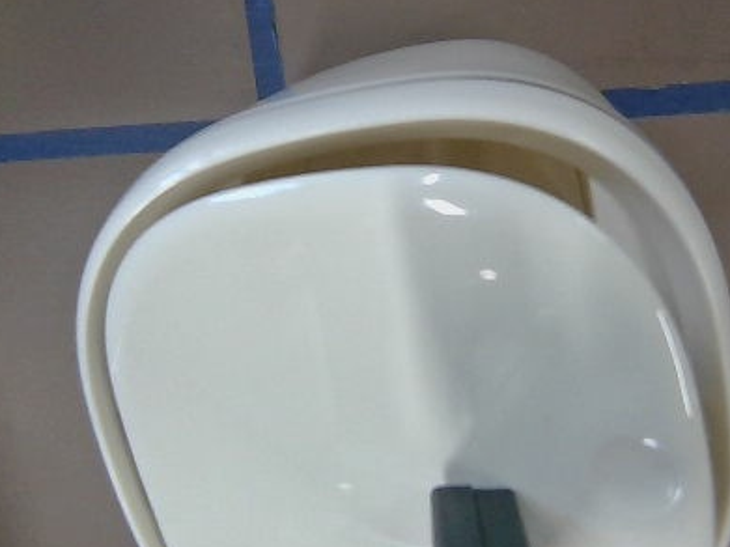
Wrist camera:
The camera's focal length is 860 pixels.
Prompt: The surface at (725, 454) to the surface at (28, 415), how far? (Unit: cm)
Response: 27.6cm.

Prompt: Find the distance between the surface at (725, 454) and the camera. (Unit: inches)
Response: 6.4in.

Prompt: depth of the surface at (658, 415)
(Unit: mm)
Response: 151mm.

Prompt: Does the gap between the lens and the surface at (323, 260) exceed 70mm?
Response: Yes.

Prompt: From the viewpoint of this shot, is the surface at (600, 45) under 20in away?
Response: Yes.

